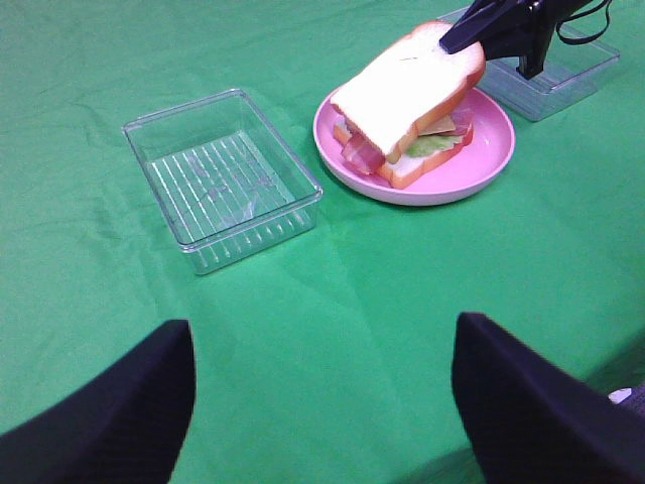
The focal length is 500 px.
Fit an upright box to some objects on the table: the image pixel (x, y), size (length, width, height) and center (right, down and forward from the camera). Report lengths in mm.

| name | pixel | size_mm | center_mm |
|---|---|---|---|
| clear plastic basket | [228, 188] | [191, 132, 48] | [-100, -67, 491] |

